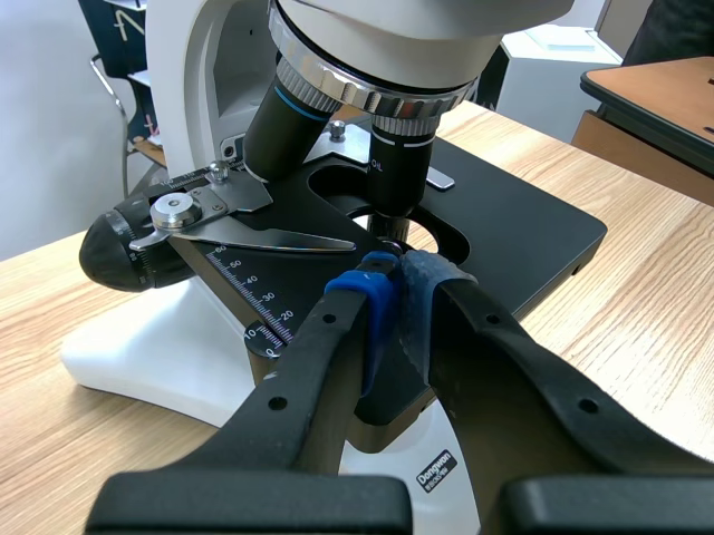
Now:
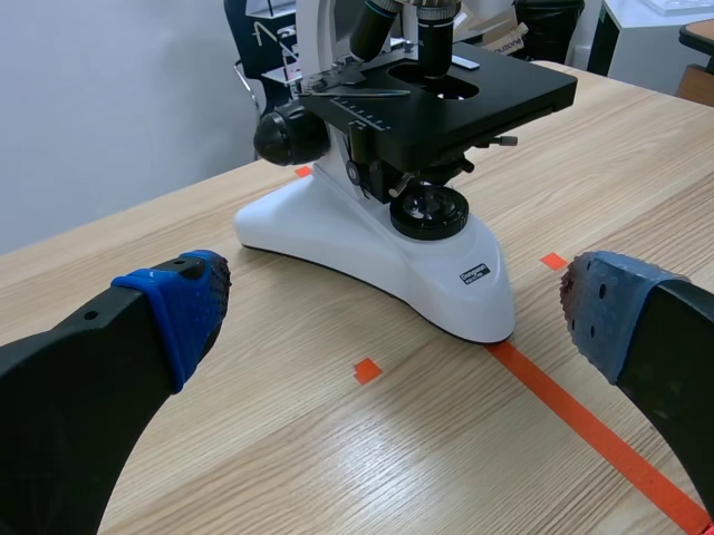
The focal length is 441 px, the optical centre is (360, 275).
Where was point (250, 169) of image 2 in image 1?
hidden
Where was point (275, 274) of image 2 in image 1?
[130, 435]
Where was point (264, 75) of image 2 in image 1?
[132, 76]
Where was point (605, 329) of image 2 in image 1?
on the gripper
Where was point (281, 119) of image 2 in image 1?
[126, 227]
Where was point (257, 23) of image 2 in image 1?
[119, 13]
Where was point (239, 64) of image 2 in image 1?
[97, 59]
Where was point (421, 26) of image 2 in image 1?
[378, 138]
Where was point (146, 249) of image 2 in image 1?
out of view
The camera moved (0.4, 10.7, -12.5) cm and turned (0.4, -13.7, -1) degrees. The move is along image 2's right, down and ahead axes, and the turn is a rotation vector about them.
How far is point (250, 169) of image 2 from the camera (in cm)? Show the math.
Same point in image 1: hidden, so can't triangulate
Depth by eye ≈ 61.2 cm
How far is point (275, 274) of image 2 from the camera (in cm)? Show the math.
Same point in image 1: (130, 435)
Lens distortion: small
With the camera's turn undone = (130, 435) rotated by (-0.4, 13.7, 1) degrees = (248, 421)
Disparity in y = 421 − 274 = 147 px
Pixels from centre = 421 − 275 = 146 px
Depth = (focal length × move down − pixels from centre × move ahead) ÷ disparity = (441 × 10.7 − 146 × (-12.5)) ÷ 147 = (4718.7 − (-1825)) ÷ 147 = 6543.7 ÷ 147 = 44.5 cm
